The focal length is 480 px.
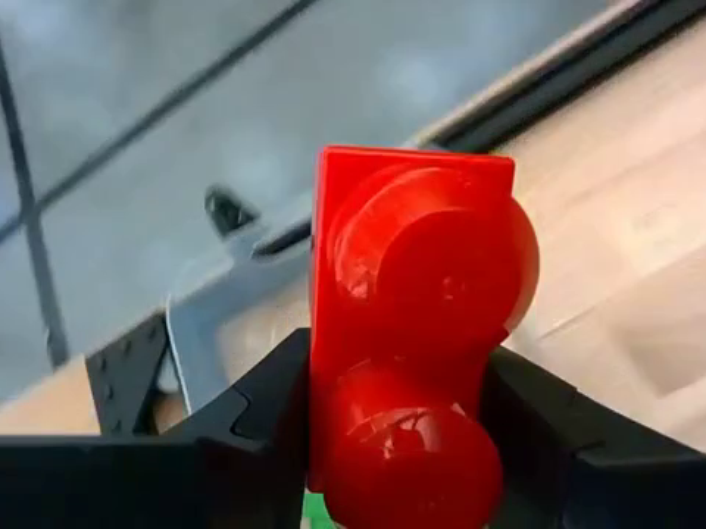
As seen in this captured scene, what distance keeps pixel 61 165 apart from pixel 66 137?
0.126m

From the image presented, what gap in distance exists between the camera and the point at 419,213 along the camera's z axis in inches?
2.69

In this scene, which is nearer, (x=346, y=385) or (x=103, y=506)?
(x=103, y=506)

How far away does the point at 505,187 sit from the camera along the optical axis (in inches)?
2.96

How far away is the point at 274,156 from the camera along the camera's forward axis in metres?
1.485

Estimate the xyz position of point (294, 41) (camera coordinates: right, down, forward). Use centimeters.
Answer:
(-19.9, -75.5, 160.7)

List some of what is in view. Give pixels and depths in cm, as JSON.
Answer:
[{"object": "red brick", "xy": [411, 354], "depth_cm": 7.6}]

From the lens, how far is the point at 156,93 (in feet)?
5.708

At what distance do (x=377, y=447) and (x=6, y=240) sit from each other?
2153 millimetres

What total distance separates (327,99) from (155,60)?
0.803 meters

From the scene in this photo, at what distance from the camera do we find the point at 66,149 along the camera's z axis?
180.2 centimetres

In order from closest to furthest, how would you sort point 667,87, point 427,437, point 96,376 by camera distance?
1. point 427,437
2. point 667,87
3. point 96,376

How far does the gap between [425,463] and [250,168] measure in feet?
4.957

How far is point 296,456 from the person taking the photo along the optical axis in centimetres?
7.6

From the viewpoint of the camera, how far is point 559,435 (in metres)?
0.062

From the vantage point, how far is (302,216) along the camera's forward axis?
23.0cm

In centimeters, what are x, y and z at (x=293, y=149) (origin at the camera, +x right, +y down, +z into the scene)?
(-18.6, -35.7, 147.0)

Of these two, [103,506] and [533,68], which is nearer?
[103,506]
